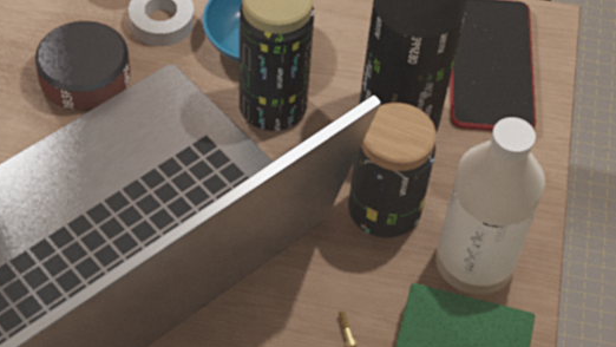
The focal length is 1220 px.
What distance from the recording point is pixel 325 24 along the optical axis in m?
1.184

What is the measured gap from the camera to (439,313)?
3.190ft

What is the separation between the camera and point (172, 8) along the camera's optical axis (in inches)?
46.36

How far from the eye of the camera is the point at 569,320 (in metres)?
1.726

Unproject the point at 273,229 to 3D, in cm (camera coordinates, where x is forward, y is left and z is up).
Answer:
(95.1, 2.7, -4.4)

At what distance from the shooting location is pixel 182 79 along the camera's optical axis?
1.120m

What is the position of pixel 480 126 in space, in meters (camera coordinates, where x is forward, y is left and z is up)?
(1.113, -0.156, 0.042)

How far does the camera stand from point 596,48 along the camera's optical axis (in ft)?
6.626

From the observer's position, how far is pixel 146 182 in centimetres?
105.1

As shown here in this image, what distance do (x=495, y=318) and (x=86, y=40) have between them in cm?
44.4

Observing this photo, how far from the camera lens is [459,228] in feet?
3.152

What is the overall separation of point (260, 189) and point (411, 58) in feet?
0.746
